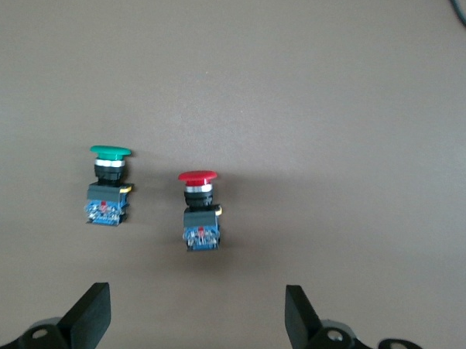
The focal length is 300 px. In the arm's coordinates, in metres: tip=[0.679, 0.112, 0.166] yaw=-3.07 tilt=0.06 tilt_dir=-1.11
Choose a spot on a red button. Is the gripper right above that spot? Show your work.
Red button: at (199, 213)
Going straight down, the gripper lands at: (211, 235)
Gap right in the image: about -0.010 m
Gap up in the image: about 0.023 m
Image right, in the arm's axes = (cos(yaw), sin(yaw)) = (cos(-3.07), sin(-3.07)) = (-0.997, -0.072)
Image up, in the arm's axes = (-sin(yaw), cos(yaw)) = (0.072, -0.997)
Move = gap right * image right + gap up * image up = -0.010 * (-0.997, -0.072) + 0.023 * (0.072, -0.997) = (0.012, -0.022) m
Target = tip + move = (0.679, 0.112) + (0.012, -0.022) = (0.691, 0.090) m
Distance to move = sqrt(0.012^2 + (-0.022)^2) = 0.025 m
Lined up (within 0.02 m)? 0.025 >= 0.02, so no
